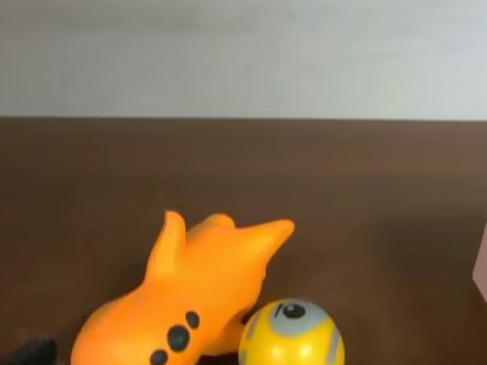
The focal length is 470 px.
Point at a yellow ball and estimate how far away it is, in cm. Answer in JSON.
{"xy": [290, 351], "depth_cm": 23.4}
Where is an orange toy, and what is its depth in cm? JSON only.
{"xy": [147, 336], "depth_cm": 23.8}
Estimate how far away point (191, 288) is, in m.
0.272
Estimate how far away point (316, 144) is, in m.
0.552
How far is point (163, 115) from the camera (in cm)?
62.7
